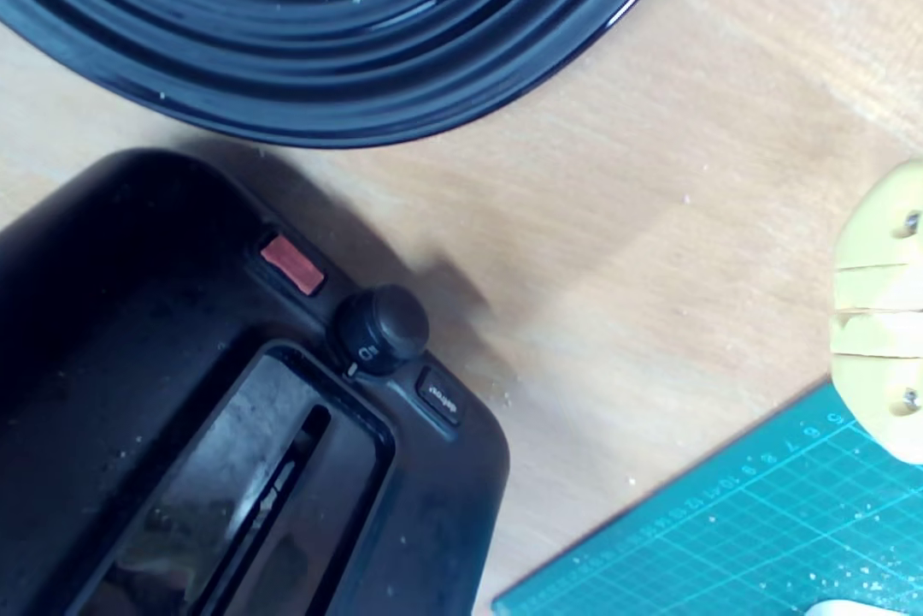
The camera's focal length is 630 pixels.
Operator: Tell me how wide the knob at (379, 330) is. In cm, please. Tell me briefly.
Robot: For the knob at (379, 330), the width is 4.0 cm.
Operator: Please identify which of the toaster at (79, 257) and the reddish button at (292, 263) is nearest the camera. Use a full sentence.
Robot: For the toaster at (79, 257) versus the reddish button at (292, 263), closer to the camera is the toaster.
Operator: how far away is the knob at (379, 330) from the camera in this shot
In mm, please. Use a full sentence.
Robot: The z-distance from the camera to the knob at (379, 330) is 265 mm.
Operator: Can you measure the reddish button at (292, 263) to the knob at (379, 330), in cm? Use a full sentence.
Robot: Measured point to point, the reddish button at (292, 263) and the knob at (379, 330) are 4.6 cm apart.
